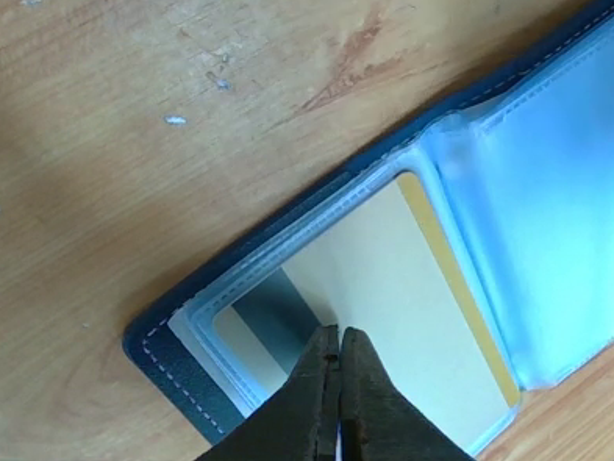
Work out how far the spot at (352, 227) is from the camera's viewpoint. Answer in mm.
Roughly 145 mm
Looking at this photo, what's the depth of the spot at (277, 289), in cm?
Roughly 14.2 cm
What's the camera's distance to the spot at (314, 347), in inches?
Roughly 5.1 in
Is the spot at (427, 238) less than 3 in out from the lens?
No
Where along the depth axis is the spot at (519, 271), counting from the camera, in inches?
Roughly 6.5 in
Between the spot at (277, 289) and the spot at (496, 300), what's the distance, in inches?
Roughly 2.4 in
